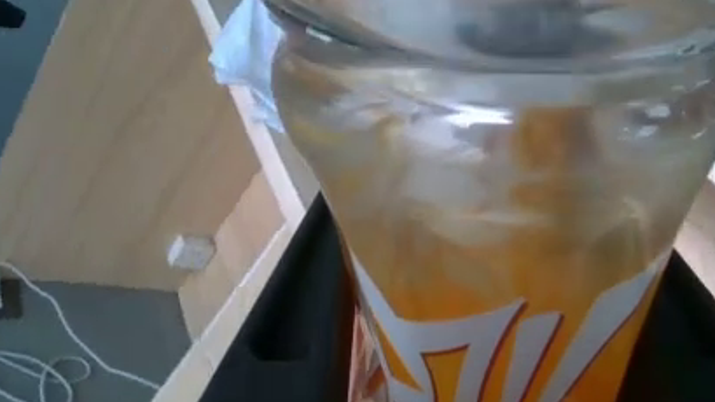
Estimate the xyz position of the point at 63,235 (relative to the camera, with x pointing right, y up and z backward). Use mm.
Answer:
(-641, -76, -1347)

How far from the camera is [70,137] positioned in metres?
1.197

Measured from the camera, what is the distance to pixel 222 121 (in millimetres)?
1269

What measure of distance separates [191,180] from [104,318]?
42.2cm

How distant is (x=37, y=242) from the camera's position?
1.341 meters

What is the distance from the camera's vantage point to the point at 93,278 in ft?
4.785

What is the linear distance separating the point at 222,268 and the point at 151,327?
24.7 centimetres

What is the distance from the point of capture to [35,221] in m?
1.303

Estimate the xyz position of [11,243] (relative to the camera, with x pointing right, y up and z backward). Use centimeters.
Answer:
(-73.7, -9.3, -132.4)

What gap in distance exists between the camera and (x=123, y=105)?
1.182m

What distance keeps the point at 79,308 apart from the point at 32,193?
33.8 cm

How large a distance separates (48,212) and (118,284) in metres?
0.276

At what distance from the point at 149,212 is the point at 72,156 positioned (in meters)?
0.212

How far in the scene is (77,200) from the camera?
1.299 metres

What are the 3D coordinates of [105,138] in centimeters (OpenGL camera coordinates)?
(-50.0, 12.4, -121.9)

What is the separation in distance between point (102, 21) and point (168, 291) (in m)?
0.760

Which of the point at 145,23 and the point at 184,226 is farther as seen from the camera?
the point at 184,226

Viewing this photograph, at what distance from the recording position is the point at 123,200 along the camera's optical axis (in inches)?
52.47

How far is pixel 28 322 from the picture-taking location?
1.366 metres
